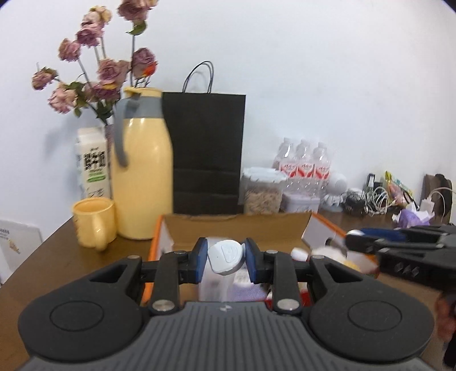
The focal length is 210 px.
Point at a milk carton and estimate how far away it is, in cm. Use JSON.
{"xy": [93, 162], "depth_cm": 44.2}
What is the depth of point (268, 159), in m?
0.674
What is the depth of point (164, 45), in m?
0.533
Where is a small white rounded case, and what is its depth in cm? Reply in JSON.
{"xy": [225, 256], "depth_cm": 13.5}
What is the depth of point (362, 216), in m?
0.633
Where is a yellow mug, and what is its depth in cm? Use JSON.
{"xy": [94, 223], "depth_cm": 33.1}
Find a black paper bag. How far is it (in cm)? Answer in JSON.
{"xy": [205, 154], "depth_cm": 53.5}
